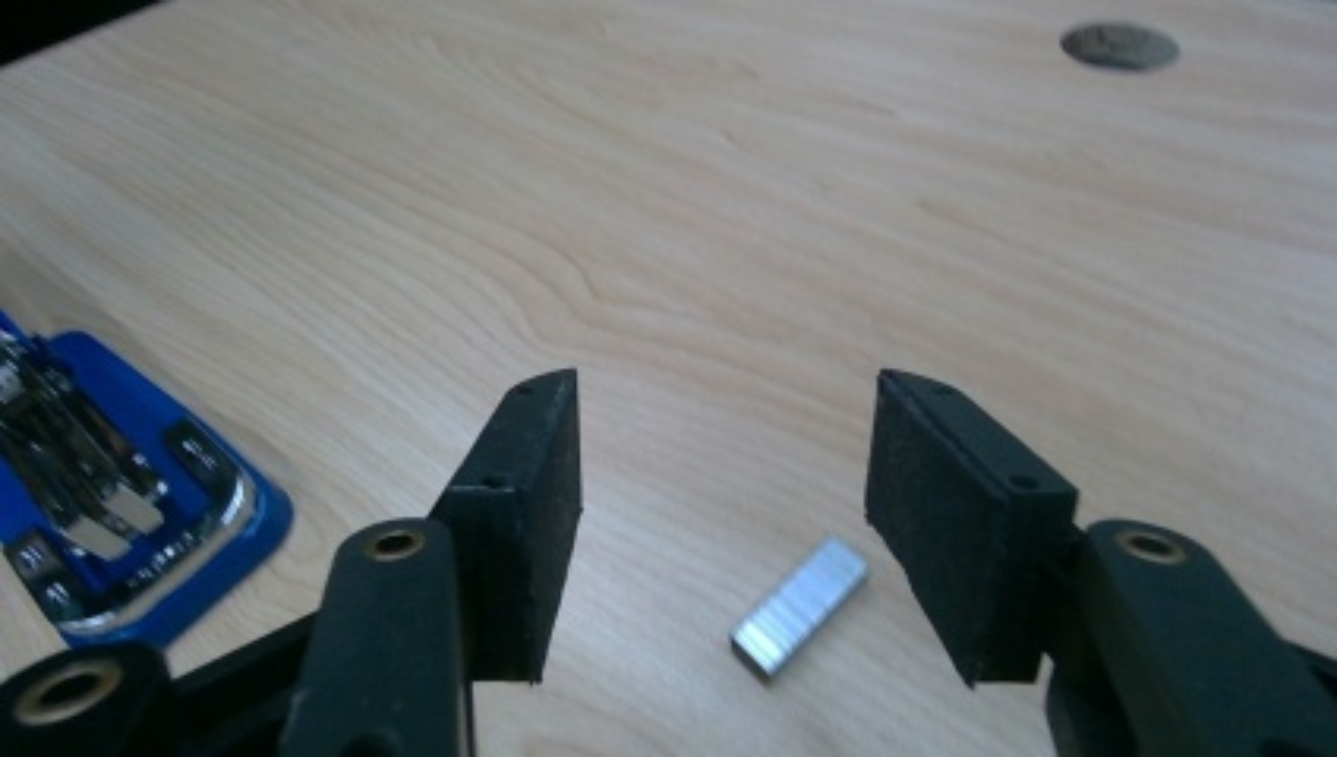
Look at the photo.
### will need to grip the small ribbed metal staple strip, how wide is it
I'd say 0.012 m.

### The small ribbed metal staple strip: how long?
It's 0.036 m long.

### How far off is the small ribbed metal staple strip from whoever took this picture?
That's 0.158 m.

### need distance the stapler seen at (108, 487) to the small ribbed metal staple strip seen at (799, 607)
0.172 m or so.

